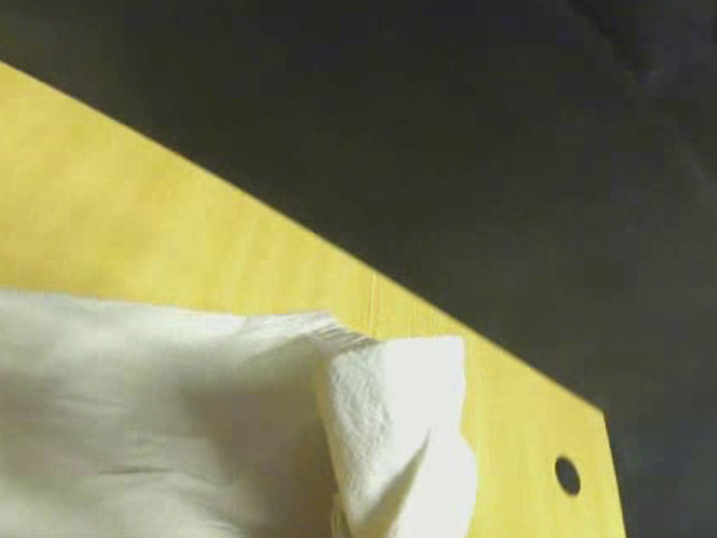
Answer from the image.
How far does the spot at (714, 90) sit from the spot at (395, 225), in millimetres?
272 millimetres
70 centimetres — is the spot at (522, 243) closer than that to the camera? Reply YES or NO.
YES
